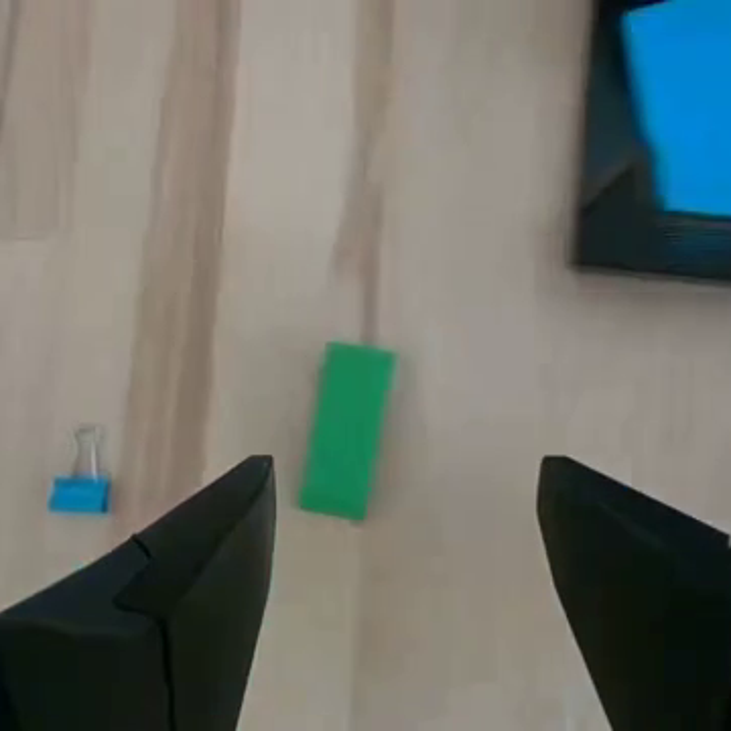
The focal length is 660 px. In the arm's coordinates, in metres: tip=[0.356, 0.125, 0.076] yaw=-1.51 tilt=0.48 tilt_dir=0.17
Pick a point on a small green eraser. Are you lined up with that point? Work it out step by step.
Small green eraser: pixel (344, 429)
Where the gripper would land: (395, 465)
Offset right in the image ≈ -0.014 m
Offset up in the image ≈ 0.010 m
Image right, in the arm's axes = (cos(yaw), sin(yaw)) = (cos(-1.51), sin(-1.51)) = (0.061, -0.998)
Image up, in the arm's axes = (-sin(yaw), cos(yaw)) = (0.998, 0.061)
Move = offset right · image right + offset up · image up = -0.014 · (0.061, -0.998) + 0.010 · (0.998, 0.061) = (0.009, 0.015) m
New position = tip + move = (0.356, 0.125) + (0.009, 0.015) = (0.365, 0.140) m
Length of the move = √(0.009² + 0.015²) = 0.017 m
Lined up (within 0.02 m)? 0.017 < 0.02, so yes
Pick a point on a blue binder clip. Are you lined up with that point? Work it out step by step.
Blue binder clip: pixel (80, 488)
Where the gripper would land: (395, 465)
Offset right in the image ≈ -0.092 m
Offset up in the image ≈ -0.007 m
Image right, in the arm's axes = (cos(yaw), sin(yaw)) = (cos(-1.51), sin(-1.51)) = (0.061, -0.998)
Image up, in the arm's axes = (-sin(yaw), cos(yaw)) = (0.998, 0.061)
Move = offset right · image right + offset up · image up = -0.092 · (0.061, -0.998) + (-0.007) · (0.998, 0.061) = (-0.013, 0.091) m
New position = tip + move = (0.356, 0.125) + (-0.013, 0.091) = (0.343, 0.216) m
Length of the move = √((-0.013)² + 0.091²) = 0.092 m
Lined up (within 0.02 m)? 0.092 ≥ 0.02, so no
